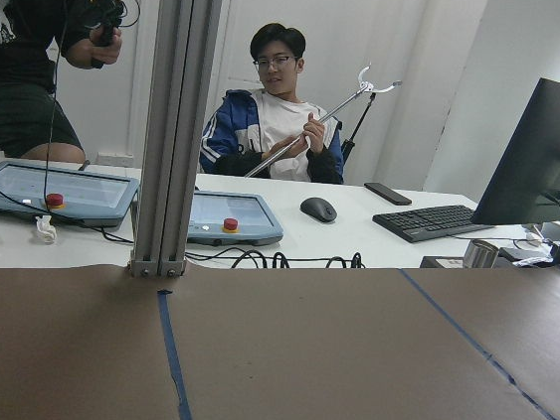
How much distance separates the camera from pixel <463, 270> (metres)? 0.830
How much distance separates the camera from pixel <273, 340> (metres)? 0.538
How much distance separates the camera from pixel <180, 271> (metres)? 0.607
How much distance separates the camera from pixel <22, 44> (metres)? 1.388
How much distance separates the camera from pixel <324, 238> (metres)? 1.082
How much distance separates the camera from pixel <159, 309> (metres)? 0.548
